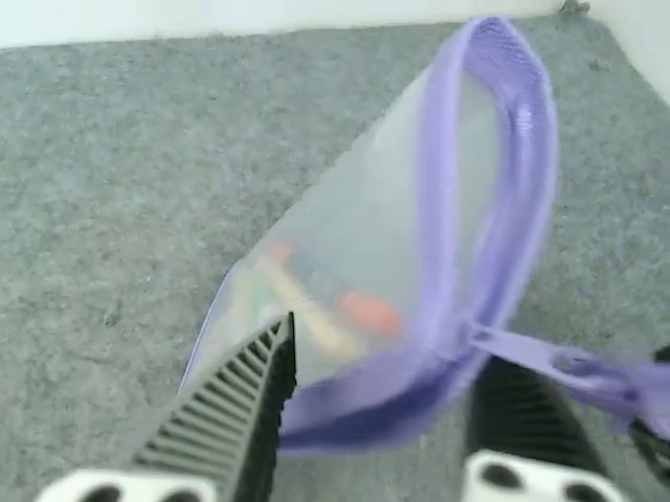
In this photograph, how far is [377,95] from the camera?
440mm

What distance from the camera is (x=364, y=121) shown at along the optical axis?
1.368 ft

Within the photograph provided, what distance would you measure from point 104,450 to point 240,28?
1.185 ft

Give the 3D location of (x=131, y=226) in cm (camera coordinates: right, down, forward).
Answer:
(-13.3, -1.6, 31.1)

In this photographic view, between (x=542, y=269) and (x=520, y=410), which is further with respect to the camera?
(x=542, y=269)

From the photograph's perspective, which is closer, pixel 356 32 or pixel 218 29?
pixel 218 29

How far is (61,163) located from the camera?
322 millimetres

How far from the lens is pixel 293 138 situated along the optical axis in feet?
1.27

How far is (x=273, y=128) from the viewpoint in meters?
0.39

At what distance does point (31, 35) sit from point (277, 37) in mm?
202

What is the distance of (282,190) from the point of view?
35.6 centimetres

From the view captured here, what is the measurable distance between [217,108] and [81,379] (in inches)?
8.95

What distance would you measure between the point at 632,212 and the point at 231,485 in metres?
0.48

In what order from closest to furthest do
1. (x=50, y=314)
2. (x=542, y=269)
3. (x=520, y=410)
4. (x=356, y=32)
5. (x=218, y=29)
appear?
(x=520, y=410) < (x=50, y=314) < (x=542, y=269) < (x=218, y=29) < (x=356, y=32)

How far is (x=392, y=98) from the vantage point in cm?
44.2

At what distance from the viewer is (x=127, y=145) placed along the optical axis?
0.34 meters

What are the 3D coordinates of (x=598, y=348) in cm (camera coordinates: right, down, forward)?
(19.7, 7.3, 35.4)
